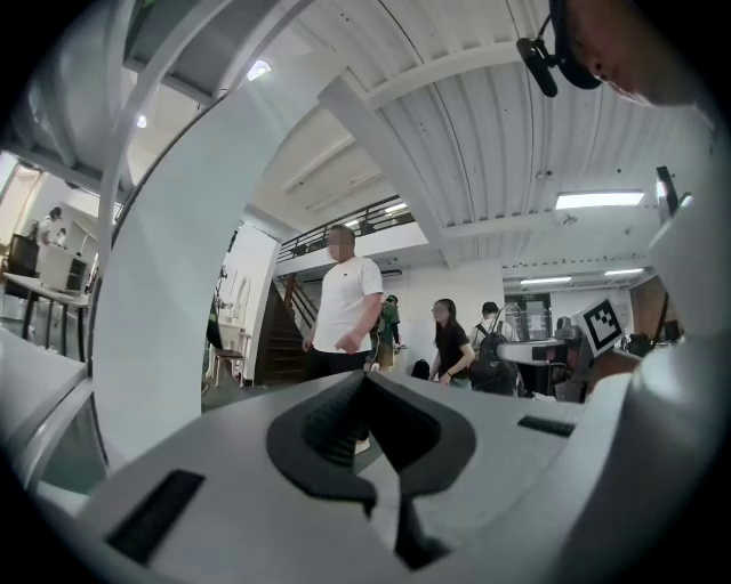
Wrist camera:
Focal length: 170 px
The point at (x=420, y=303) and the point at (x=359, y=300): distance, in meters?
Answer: 2.95
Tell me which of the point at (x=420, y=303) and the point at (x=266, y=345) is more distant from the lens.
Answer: point at (x=420, y=303)
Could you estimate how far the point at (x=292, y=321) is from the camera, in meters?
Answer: 4.10
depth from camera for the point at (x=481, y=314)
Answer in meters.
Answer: 2.87
